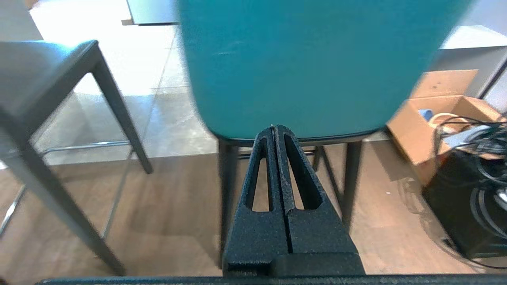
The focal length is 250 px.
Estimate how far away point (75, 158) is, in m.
1.130
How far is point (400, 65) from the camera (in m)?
0.326
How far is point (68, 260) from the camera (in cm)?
83.1
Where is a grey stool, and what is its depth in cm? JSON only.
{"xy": [44, 66], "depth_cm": 55.0}
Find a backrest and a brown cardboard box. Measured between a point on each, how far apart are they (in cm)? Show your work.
Backrest: pixel (305, 64), depth ≈ 31.0 cm
Brown cardboard box: pixel (437, 95), depth ≈ 110.3 cm
Gap in the image plane ≈ 74.4 cm
Depth gap = 110.3 − 31.0 = 79.3 cm
Distance = √(gap in the image plane² + depth gap²) = √(74.4² + 79.3²) = 108.7 cm
